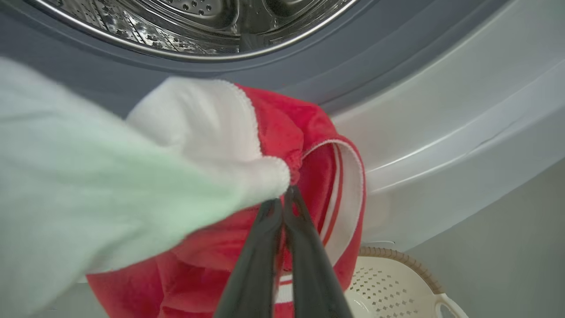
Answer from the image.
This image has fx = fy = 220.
Give me the depth of pixel column 374, row 299. -> 335 millimetres.
Estimate the distance between the camera and pixel column 423, row 271. -> 267 millimetres.
Camera distance of pixel column 476, row 294? -> 390 millimetres.
Check whether the distance from the camera to pixel column 393, row 304 is below 100 millimetres. (yes/no) -> No.
Looking at this photo, what's the depth of pixel column 409, row 304? -> 282 millimetres.
